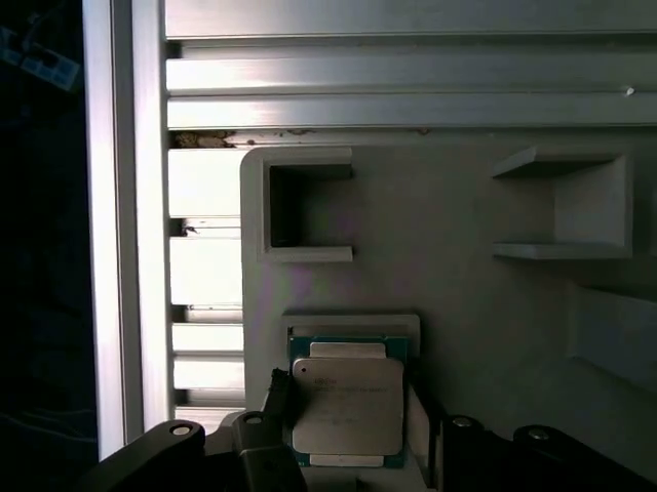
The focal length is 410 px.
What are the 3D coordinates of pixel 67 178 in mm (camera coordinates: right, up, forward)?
(-649, 188, 1010)

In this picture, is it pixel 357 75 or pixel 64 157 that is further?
pixel 64 157

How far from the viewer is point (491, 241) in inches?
6.82

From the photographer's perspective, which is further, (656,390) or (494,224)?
(494,224)

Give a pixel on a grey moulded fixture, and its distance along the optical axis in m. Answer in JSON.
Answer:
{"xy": [461, 287], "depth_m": 0.175}

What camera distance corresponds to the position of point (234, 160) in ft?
0.597

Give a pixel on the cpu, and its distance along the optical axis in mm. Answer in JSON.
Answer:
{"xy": [346, 411], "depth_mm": 154}

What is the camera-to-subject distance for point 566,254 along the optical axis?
136mm

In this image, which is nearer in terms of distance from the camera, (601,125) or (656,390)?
(656,390)

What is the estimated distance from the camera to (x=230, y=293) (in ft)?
0.612

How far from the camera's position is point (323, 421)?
0.155 metres

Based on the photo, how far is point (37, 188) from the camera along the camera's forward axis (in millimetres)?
1012

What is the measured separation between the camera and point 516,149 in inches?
6.78

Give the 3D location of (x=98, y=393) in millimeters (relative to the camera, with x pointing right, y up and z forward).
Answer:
(-107, -66, 189)

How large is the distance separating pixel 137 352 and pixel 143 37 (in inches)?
5.67

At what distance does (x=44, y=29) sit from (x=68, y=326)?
746mm

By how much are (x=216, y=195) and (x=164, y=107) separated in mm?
46

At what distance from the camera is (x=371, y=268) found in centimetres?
17.6

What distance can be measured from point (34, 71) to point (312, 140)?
1.161 meters
